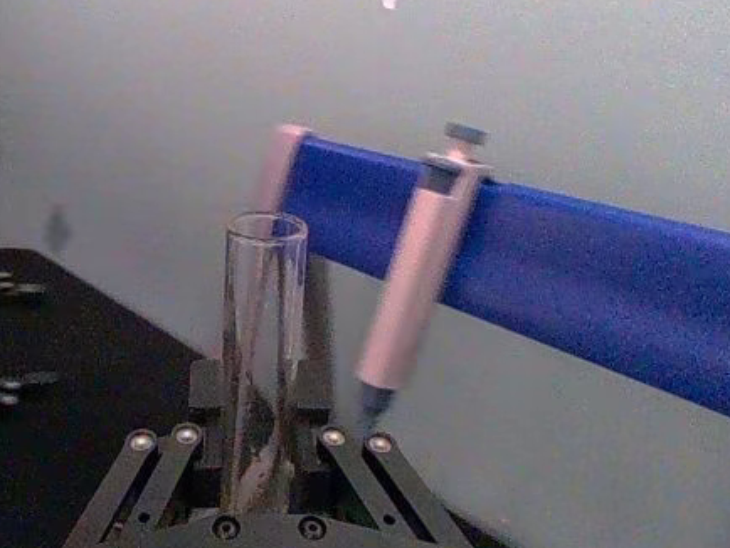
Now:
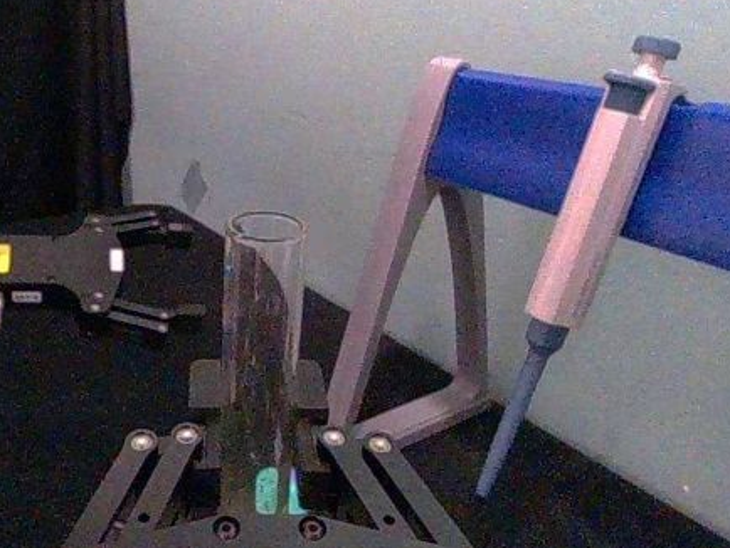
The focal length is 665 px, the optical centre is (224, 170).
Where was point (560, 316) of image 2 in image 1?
[390, 378]
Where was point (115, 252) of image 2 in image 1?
out of view
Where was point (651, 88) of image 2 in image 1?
[462, 171]
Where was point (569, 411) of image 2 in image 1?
[409, 452]
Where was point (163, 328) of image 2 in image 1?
[12, 399]
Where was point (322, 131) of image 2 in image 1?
[184, 181]
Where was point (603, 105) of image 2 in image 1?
[423, 185]
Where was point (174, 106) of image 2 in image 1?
[38, 148]
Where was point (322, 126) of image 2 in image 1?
[184, 176]
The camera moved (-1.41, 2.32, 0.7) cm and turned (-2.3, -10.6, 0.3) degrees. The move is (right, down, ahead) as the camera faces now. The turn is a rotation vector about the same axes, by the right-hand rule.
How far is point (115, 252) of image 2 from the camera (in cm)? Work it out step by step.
Match in image 1: out of view, so can't triangulate
Depth by eye ≈ 43.8 cm
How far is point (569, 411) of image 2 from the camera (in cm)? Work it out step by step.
Match in image 1: (409, 452)
Lens distortion: small
Corrected for the turn = (409, 452) rotated by (2.3, 10.6, -0.3) degrees = (548, 439)
Shift in y = 439 - 411 = 28 px
Pixels from centre = 439 - 170 = 269 px
Depth = (focal length · move down - pixels from centre · move ahead) / shift = (665 · 2.32 - 269 · 0.7) / 28 = (1542.8 - 188.3) / 28 = 1354.5 / 28 = 48.4 cm
